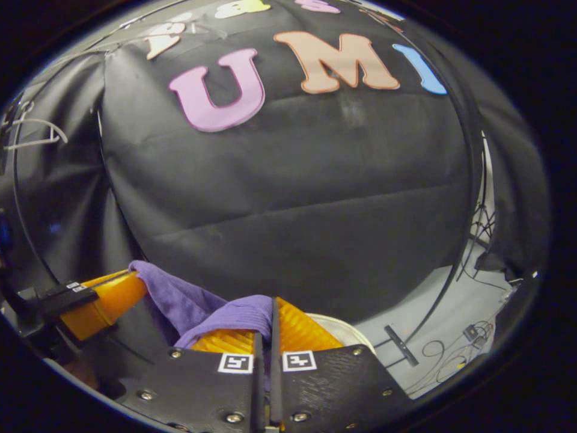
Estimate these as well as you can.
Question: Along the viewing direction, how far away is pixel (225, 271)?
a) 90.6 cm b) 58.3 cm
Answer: b)

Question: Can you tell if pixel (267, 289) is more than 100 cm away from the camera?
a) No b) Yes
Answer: a)

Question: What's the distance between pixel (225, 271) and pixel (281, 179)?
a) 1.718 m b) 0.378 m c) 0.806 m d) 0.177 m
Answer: b)

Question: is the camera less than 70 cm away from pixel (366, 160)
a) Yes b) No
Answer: a)

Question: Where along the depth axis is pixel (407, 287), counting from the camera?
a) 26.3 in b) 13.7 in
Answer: a)

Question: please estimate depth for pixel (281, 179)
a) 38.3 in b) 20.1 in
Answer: b)

